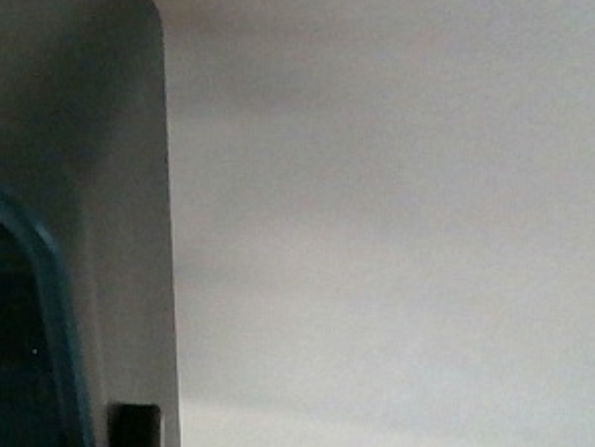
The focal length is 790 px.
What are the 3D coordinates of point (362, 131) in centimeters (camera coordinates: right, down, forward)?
(2.3, -3.4, 29.5)

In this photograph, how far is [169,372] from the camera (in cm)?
21.0

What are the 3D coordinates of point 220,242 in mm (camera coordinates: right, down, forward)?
(-33, 8, 336)

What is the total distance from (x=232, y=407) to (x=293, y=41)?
20.1cm

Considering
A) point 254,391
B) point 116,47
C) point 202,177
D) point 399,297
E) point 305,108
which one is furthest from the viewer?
point 254,391

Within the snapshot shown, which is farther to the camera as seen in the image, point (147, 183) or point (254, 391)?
point (254, 391)

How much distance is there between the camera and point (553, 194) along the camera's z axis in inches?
11.92

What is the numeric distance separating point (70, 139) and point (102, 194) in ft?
0.043

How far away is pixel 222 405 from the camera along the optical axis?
1.313 feet

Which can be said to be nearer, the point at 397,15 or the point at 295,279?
the point at 397,15

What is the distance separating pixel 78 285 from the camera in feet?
0.373

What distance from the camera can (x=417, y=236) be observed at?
0.322 meters

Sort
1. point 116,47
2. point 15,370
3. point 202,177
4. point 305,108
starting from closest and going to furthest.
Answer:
1. point 116,47
2. point 15,370
3. point 305,108
4. point 202,177

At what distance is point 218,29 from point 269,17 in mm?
19

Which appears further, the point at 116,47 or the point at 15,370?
the point at 15,370

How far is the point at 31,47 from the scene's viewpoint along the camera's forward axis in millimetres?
133

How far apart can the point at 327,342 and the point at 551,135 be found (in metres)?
0.135

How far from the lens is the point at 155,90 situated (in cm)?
17.1

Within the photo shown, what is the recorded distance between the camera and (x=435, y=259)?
12.91 inches

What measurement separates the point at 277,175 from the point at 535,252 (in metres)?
0.102

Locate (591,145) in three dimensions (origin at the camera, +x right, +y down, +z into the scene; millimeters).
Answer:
(100, -28, 289)

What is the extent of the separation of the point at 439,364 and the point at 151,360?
0.210 meters

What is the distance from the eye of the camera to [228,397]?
39.5cm
